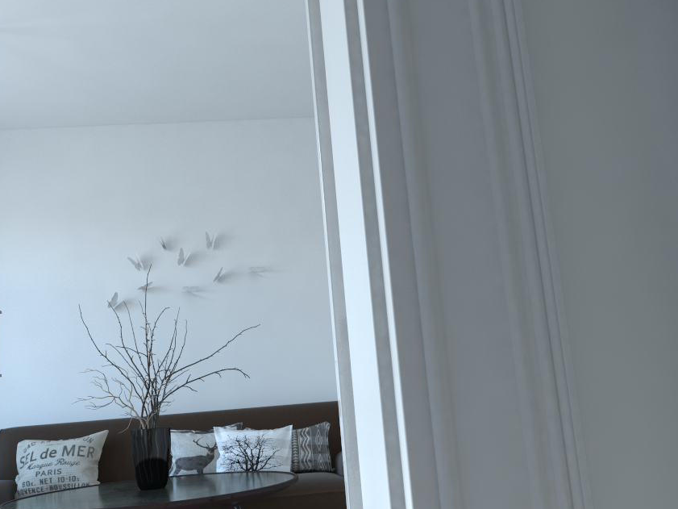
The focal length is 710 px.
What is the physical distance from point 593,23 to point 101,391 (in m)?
4.23

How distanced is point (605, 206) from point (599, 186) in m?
0.02

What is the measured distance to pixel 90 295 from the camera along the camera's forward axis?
4.63m

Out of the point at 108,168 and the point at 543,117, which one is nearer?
the point at 543,117

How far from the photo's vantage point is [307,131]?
16.5ft

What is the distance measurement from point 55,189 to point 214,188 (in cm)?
106

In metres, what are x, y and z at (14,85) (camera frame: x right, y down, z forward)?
(-1.91, -1.00, 4.22)

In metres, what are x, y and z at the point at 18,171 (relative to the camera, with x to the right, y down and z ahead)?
(-2.14, -0.55, 4.76)

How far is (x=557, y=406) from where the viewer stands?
2.30 feet

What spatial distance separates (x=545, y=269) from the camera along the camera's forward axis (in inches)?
28.7

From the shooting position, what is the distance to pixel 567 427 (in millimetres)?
696

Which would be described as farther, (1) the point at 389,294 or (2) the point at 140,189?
(2) the point at 140,189

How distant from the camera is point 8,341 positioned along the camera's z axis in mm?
4513

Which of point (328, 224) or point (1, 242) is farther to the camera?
point (1, 242)

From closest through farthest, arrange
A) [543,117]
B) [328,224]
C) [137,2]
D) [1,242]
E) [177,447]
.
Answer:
1. [543,117]
2. [328,224]
3. [137,2]
4. [177,447]
5. [1,242]

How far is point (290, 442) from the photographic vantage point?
406 cm

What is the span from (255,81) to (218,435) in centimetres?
215

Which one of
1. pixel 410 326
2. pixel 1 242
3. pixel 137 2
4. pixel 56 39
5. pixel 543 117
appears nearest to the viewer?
pixel 410 326

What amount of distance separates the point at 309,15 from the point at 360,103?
0.38m

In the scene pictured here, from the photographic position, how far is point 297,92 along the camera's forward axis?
465 centimetres

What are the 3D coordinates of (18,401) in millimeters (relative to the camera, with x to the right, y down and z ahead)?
(-2013, 923, 4444)

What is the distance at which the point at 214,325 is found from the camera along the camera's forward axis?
468cm

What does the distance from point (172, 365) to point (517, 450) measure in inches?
163
